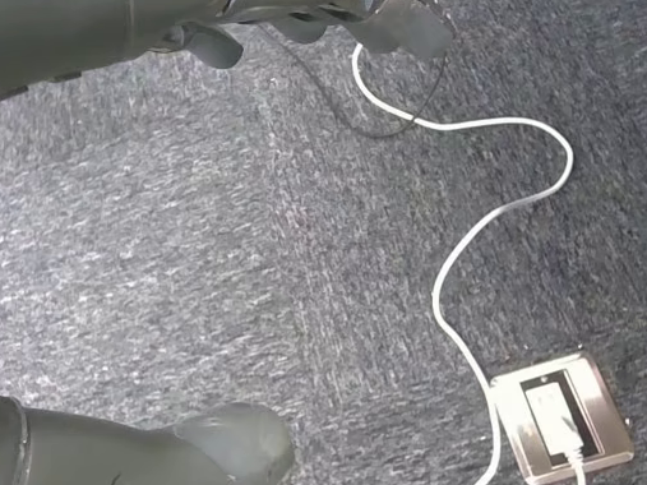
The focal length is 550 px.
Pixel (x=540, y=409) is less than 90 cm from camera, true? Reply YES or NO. YES
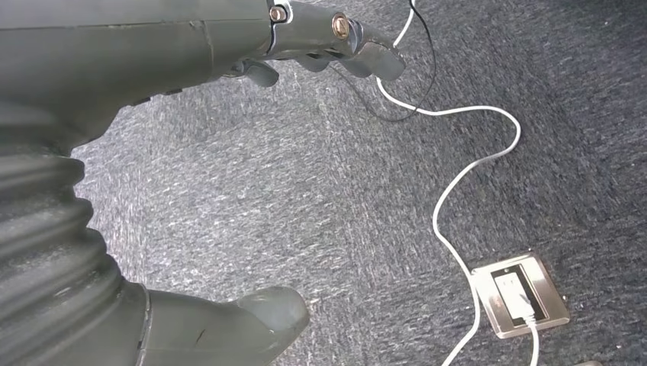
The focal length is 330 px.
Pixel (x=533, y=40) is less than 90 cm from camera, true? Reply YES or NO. YES
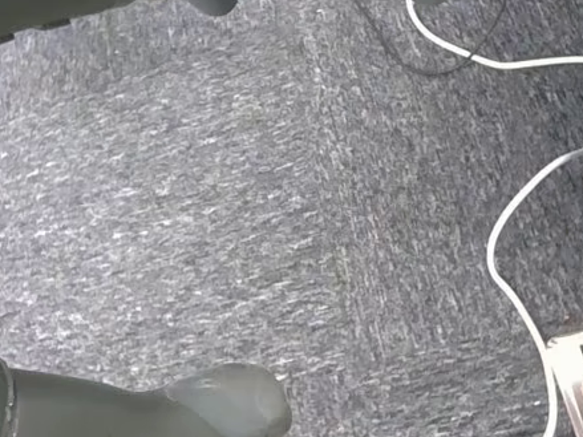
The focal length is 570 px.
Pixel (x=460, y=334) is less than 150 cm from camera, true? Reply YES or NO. YES
